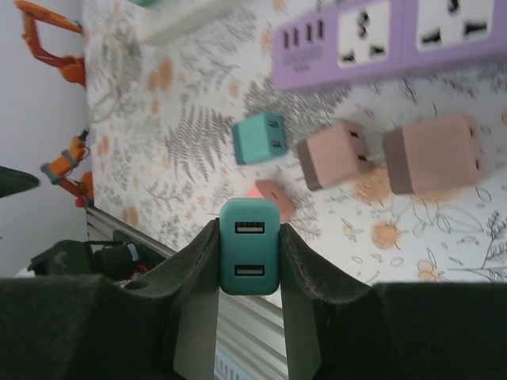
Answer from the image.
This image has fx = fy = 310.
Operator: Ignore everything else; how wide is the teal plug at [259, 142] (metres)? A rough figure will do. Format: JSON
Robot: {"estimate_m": 0.05}
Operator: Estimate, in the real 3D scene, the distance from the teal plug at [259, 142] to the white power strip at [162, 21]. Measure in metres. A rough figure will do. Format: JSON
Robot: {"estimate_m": 0.22}
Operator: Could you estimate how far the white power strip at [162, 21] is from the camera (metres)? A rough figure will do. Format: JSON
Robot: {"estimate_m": 0.37}
